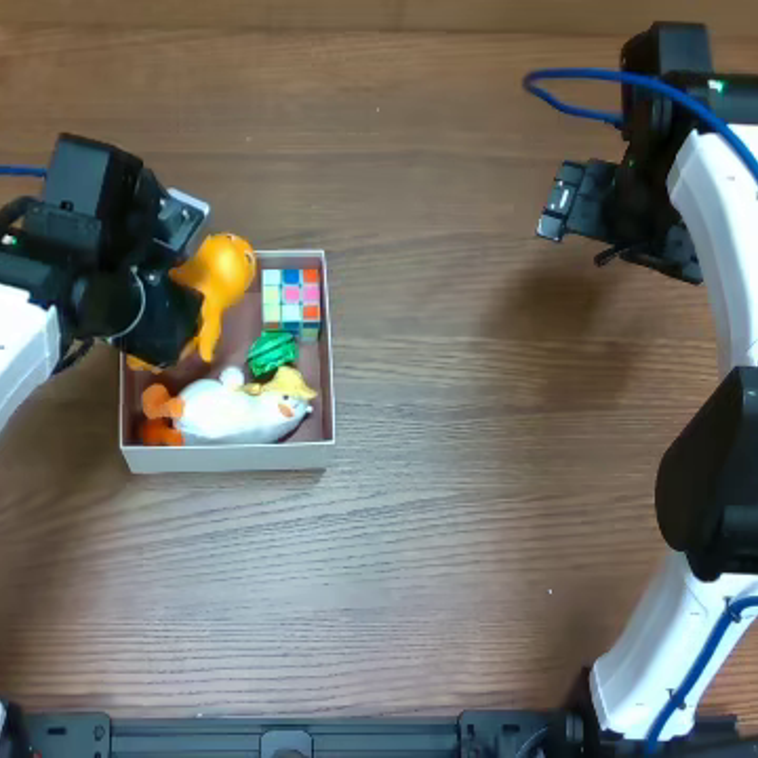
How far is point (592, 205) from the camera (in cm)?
78.9
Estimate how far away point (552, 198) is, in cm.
81.5
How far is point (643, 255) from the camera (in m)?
0.782
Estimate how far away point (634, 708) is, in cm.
66.0
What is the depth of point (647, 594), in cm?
63.8
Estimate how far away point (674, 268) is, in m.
0.780
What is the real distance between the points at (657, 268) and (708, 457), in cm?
31.4
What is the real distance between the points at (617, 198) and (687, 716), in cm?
37.9
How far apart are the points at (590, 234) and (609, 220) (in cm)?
2.0
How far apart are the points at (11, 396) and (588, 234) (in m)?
0.492
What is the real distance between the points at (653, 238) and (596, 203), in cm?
5.4
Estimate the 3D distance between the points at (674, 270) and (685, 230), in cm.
3.3
